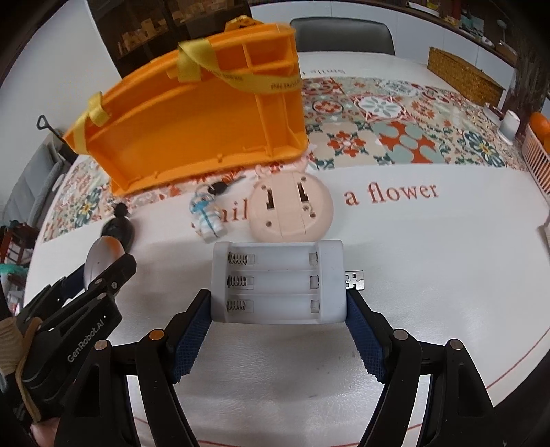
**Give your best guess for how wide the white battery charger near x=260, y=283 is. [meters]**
approximately 0.046 meters

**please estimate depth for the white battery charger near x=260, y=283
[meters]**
approximately 0.116 meters

